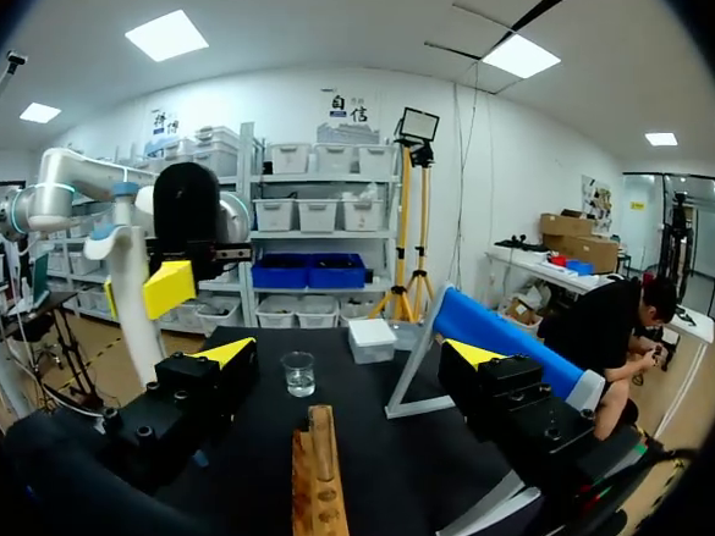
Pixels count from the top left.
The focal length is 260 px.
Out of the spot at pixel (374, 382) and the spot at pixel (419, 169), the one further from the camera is the spot at pixel (419, 169).
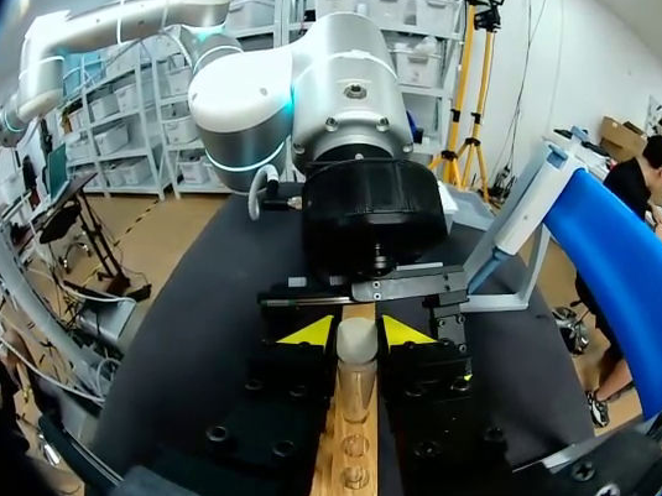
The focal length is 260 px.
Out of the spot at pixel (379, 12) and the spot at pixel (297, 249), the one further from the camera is the spot at pixel (379, 12).
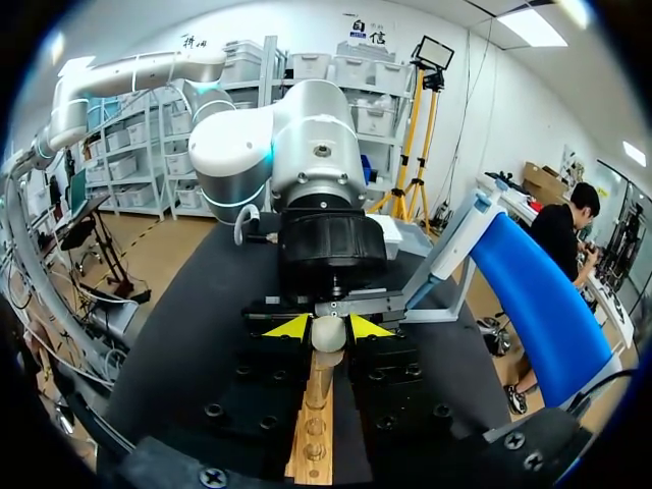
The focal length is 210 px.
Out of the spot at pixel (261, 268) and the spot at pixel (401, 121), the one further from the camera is the spot at pixel (401, 121).
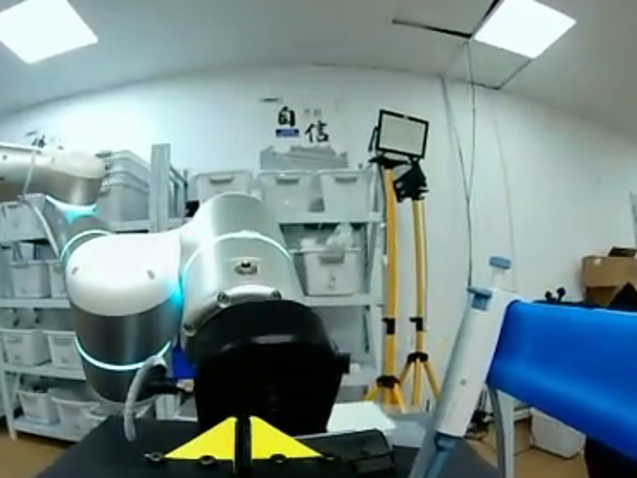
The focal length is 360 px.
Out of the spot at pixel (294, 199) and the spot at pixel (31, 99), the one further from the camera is the spot at pixel (31, 99).
